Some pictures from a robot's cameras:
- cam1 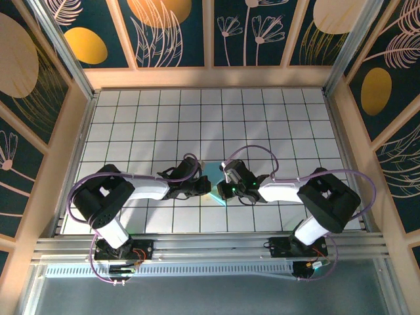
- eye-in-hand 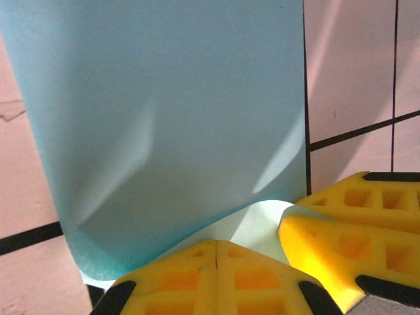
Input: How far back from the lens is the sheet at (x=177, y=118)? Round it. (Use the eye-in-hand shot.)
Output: 0.08 m.
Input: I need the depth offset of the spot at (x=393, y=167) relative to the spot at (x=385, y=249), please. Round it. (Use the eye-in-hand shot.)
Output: 0.10 m.
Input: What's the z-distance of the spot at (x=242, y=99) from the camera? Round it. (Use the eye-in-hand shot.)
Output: 0.10 m.
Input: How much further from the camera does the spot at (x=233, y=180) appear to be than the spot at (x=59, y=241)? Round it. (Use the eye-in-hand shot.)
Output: 0.03 m.
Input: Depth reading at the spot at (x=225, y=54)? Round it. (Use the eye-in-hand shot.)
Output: 0.09 m.
